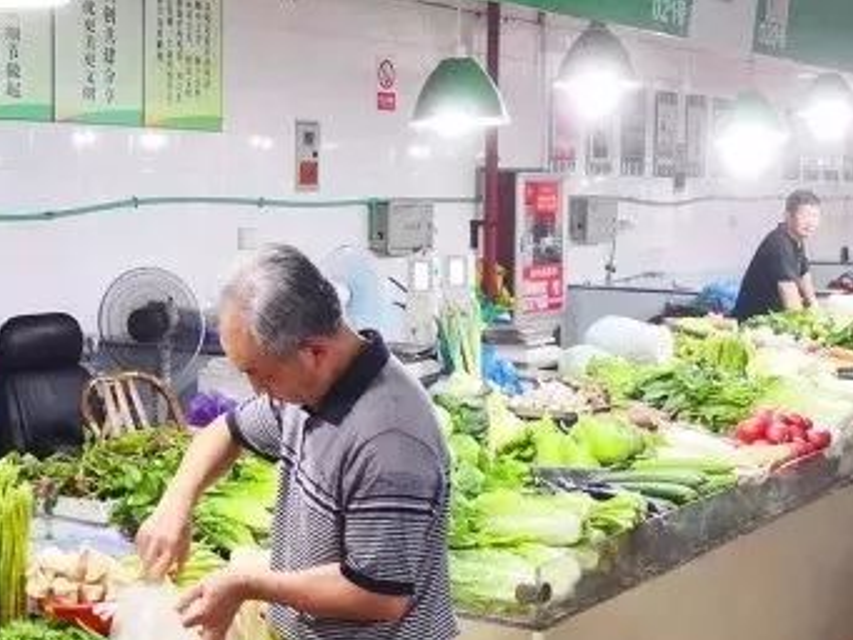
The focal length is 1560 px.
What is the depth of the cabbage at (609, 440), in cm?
560.5
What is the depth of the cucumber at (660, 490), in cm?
507.4
